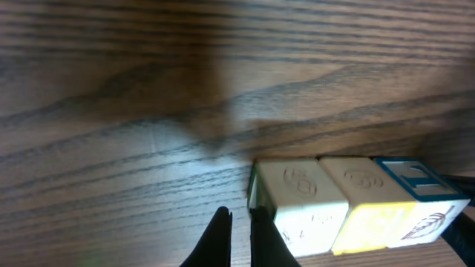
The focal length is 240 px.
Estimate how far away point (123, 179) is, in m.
0.11
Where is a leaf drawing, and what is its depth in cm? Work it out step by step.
Location: (429, 225)
Edges: (401, 238), (446, 216)
Size in the image = √((446 - 401)² + (238 - 216)²) = 50 px
True size ≈ 2.1 cm
Distance from the camera = focal length × true size / size in the image = 240 × 2.1 / 50 = 10.1 cm
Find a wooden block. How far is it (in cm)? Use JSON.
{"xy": [381, 202], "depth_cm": 9.4}
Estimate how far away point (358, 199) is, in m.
0.09
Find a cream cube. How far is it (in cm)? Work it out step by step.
Location: (292, 188)
Edges: (260, 161), (334, 239)
Size in the image = √((334 - 260)² + (239 - 161)²) = 108 px
True size ≈ 4.4 cm
Distance from the camera = focal length × true size / size in the image = 240 × 4.4 / 108 = 9.8 cm
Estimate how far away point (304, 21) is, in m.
0.08
